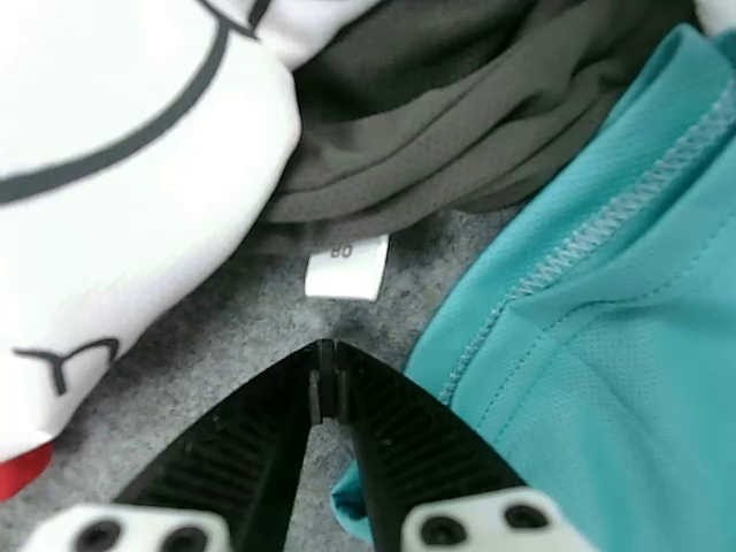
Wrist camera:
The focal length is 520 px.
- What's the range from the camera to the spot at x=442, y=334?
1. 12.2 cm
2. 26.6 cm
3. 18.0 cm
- 1.
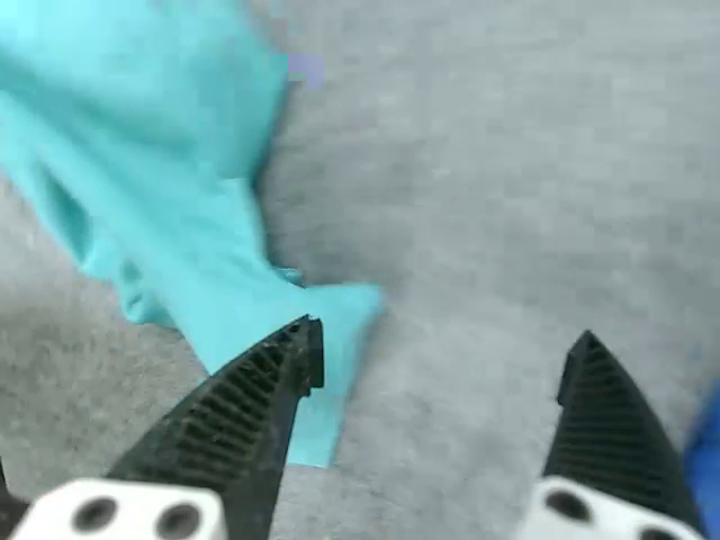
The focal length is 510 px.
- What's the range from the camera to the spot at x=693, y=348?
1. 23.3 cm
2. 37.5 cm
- 1.
